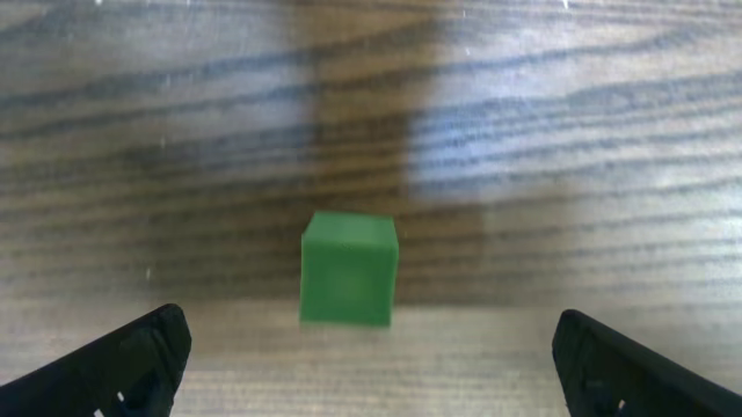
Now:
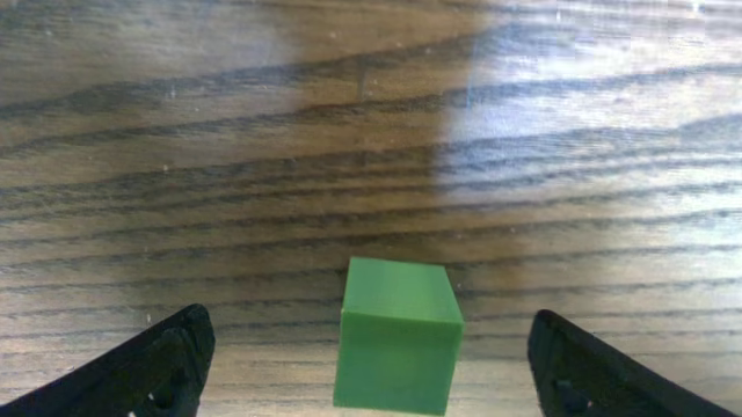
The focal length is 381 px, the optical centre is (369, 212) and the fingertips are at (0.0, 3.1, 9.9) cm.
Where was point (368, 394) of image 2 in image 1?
[327, 309]
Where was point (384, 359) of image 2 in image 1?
[338, 279]
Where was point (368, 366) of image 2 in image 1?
[326, 285]
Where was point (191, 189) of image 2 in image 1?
[184, 159]
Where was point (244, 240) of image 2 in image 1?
[226, 201]
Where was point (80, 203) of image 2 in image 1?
[92, 175]
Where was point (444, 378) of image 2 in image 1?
[385, 294]
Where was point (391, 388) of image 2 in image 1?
[345, 304]
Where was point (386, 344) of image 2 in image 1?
[338, 266]
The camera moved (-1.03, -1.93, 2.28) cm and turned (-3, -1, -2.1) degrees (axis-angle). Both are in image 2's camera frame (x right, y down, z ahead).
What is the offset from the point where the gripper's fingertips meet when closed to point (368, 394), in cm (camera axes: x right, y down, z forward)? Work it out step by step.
Match in image 1: (327, 309)
Lens distortion: small
With the camera's turn undone = (327, 309) rotated by (3, 1, 2.1) degrees = (331, 286)
Disparity in y = 286 − 394 = -108 px
Pixels from centre = 286 − 212 = 74 px
Depth = (focal length × move down − pixels from centre × move ahead) ÷ disparity = (381 × (-1.93) − 74 × 2.28) ÷ (-108) = (-735.33 − 168.72) ÷ (-108) = -904.05 ÷ (-108) = 8.4 cm
Right of the camera = (x − centre x) × depth ÷ focal length = (368 − 369) × 8.4 ÷ 381 = 0.0 cm
Down from the camera = (y − centre y) × depth ÷ focal length = (394 − 212) × 8.4 ÷ 381 = 4.0 cm
Offset = (right, down, depth) − fingertips = (0.0, 4.0, 8.4) − (0.0, 3.1, 9.9) = (0.0, 0.9, -1.5) cm
Between the fingers? yes
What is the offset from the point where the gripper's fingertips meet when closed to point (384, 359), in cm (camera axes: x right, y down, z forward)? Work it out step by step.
Match in image 1: (338, 279)
Lens distortion: small
With the camera's turn undone = (338, 279) rotated by (3, 1, 2.1) degrees = (343, 257)
Disparity in y = 257 − 359 = -102 px
Pixels from centre = 257 − 212 = 45 px
Depth = (focal length × move down − pixels from centre × move ahead) ÷ disparity = (381 × (-1.93) − 45 × 2.28) ÷ (-102) = (-735.33 − 102.6) ÷ (-102) = -837.93 ÷ (-102) = 8.2 cm
Right of the camera = (x − centre x) × depth ÷ focal length = (384 − 369) × 8.2 ÷ 381 = 0.3 cm
Down from the camera = (y − centre y) × depth ÷ focal length = (359 − 212) × 8.2 ÷ 381 = 3.2 cm
Offset = (right, down, depth) − fingertips = (0.3, 3.2, 8.2) − (0.0, 3.1, 9.9) = (0.3, 0.1, -1.7) cm
Between the fingers? yes
